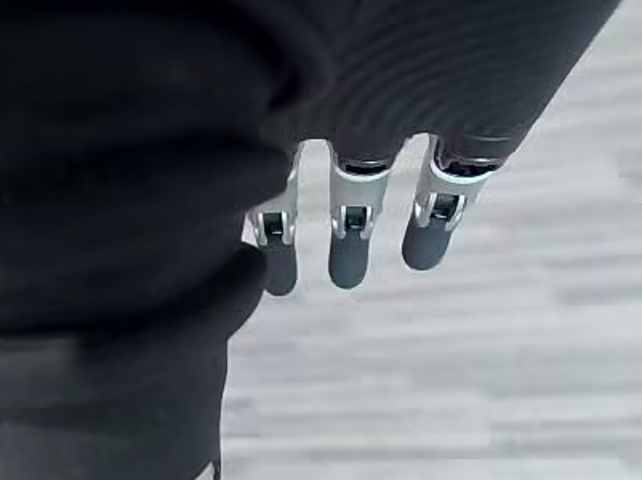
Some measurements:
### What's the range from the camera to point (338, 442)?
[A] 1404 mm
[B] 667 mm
[B] 667 mm

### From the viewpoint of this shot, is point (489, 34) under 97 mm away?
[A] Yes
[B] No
[A] Yes

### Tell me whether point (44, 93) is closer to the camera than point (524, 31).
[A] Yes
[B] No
[A] Yes

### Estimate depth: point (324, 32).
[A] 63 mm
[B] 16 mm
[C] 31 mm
[A] 63 mm

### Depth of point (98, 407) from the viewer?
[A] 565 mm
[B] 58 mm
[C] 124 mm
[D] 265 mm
[B] 58 mm

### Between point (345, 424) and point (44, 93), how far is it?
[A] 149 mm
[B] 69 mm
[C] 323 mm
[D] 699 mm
[D] 699 mm

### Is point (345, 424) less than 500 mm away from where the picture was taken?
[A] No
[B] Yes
[A] No

